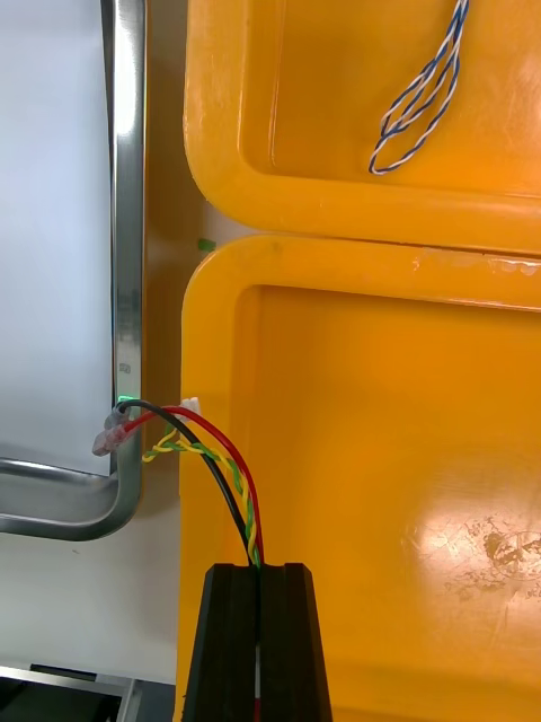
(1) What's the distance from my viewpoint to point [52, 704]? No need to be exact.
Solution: 51 cm.
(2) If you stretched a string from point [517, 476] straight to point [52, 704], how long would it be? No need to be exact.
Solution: 58 cm.
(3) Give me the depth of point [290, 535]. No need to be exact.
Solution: 24 cm.
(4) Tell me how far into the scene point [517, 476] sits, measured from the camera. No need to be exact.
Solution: 22 cm.
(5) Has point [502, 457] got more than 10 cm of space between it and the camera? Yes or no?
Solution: Yes.
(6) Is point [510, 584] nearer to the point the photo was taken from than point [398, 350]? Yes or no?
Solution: No.
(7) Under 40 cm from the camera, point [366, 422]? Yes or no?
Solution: Yes.
